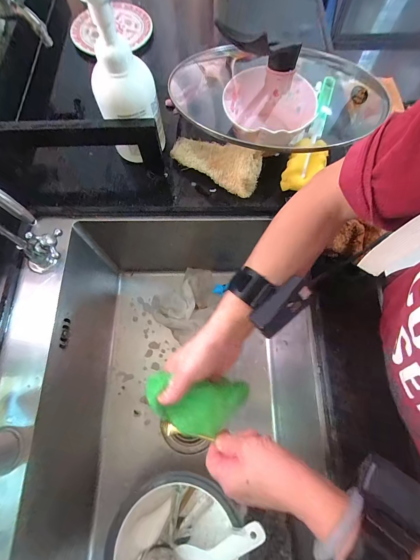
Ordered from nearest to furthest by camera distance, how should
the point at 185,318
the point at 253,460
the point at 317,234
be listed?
the point at 253,460, the point at 317,234, the point at 185,318

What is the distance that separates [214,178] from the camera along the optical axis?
0.418 metres

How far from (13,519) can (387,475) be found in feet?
1.278

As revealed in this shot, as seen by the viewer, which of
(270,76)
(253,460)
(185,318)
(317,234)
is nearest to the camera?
(253,460)

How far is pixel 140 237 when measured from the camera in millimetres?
487

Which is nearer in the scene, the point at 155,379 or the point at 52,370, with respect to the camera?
the point at 155,379

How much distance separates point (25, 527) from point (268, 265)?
641 mm

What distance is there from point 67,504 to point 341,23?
71.25 inches

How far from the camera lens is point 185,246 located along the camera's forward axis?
1.710ft

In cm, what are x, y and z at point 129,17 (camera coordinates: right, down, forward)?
(-16.7, -54.4, 55.6)

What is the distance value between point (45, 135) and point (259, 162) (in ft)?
1.012

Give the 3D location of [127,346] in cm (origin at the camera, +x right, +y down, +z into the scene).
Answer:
(-17.2, 13.9, 56.2)

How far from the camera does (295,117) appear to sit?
440 millimetres

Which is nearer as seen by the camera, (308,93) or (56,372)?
(308,93)

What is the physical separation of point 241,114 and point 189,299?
0.352 metres

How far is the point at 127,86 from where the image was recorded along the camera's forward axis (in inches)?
13.10

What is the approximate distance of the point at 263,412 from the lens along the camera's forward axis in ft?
2.311

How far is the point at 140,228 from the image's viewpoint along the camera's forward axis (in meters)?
0.455

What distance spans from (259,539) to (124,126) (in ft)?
1.905

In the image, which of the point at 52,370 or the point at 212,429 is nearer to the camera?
the point at 212,429

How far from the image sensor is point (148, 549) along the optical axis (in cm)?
41.8

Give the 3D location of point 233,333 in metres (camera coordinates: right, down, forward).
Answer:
(0.027, 0.062, 0.309)

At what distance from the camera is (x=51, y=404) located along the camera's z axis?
1.966 ft
